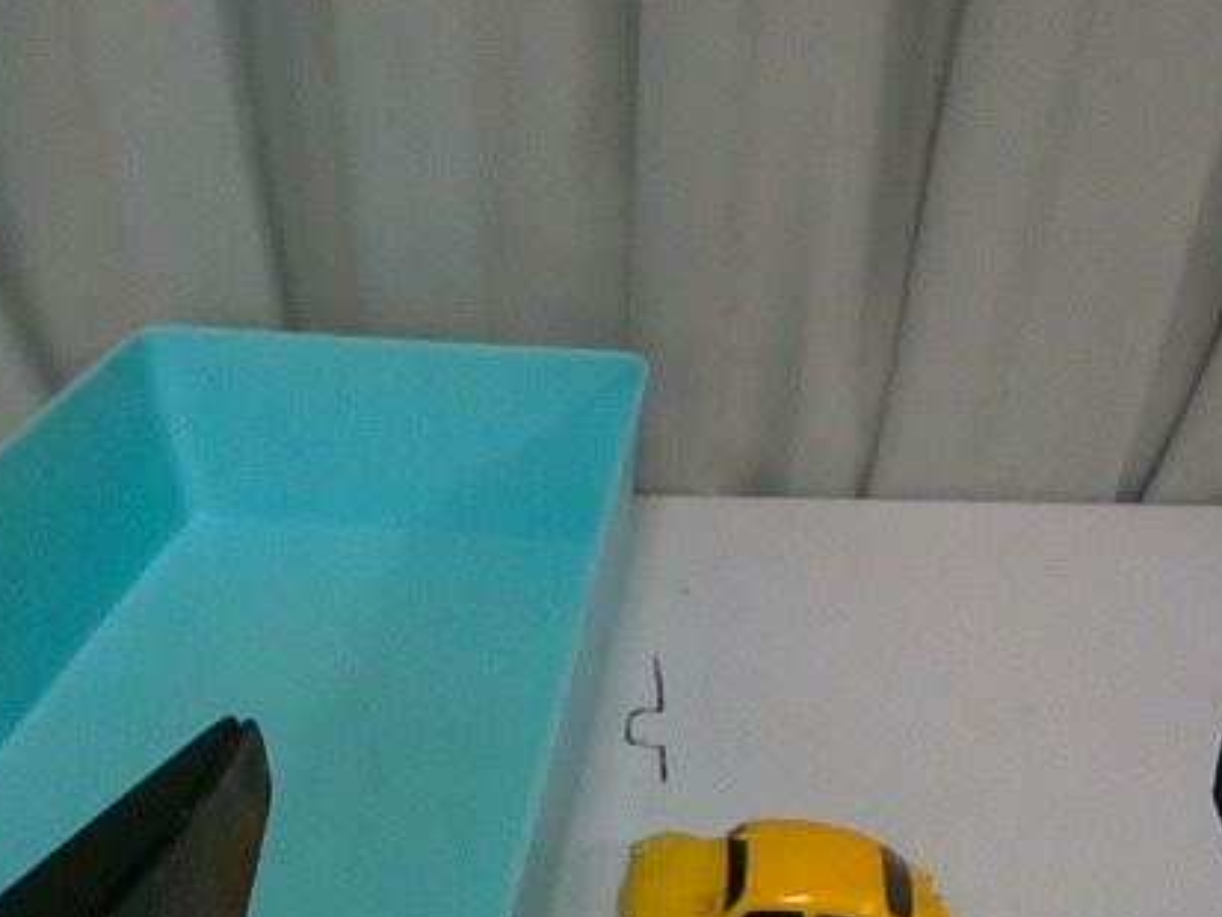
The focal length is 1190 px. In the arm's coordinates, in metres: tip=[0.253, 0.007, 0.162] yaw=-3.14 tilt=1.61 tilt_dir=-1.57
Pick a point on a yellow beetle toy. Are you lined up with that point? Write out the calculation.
Yellow beetle toy: pixel (794, 909)
Where the gripper would land if it went straight down: below the image
Error right in the image ≈ 0.049 m
Error up in the image ≈ 0.174 m
Image right, in the arm's axes = (cos(yaw), sin(yaw)) = (cos(-3.14), sin(-3.14)) = (-1.000, -0.002)
Image up, in the arm's axes = (-sin(yaw), cos(yaw)) = (0.002, -1.000)
Move = error right * image right + error up * image up = 0.049 * (-1.000, -0.002) + 0.174 * (0.002, -1.000) = (-0.049, -0.174) m
Target = tip + move = (0.253, 0.007) + (-0.049, -0.174) = (0.204, -0.167) m
Length of the move = sqrt((-0.049)^2 + (-0.174)^2) = 0.181 m
Lined up (within 0.02 m)? 0.181 >= 0.02, so no
